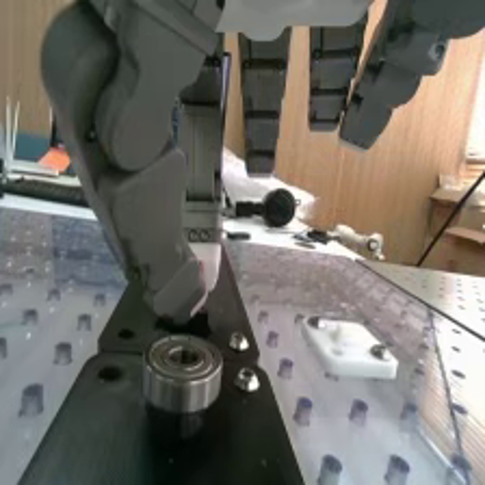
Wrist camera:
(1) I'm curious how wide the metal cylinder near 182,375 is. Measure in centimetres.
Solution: 2.1 centimetres.
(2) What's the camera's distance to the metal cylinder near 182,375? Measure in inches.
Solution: 3.2 inches.
